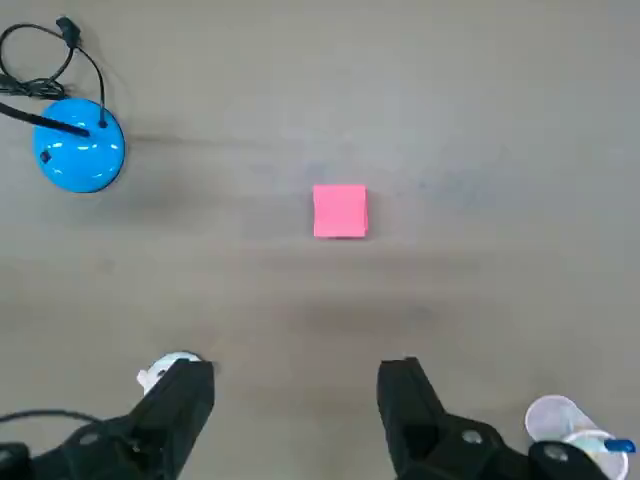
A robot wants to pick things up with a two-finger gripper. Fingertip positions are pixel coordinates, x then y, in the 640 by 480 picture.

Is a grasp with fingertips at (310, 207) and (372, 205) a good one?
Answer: Yes

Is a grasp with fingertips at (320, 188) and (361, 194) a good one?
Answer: No

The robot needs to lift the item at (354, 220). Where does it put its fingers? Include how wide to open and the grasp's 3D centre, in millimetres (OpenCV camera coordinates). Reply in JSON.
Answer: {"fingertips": [[307, 210], [374, 210]], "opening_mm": 83, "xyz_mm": [22, -42, 480]}

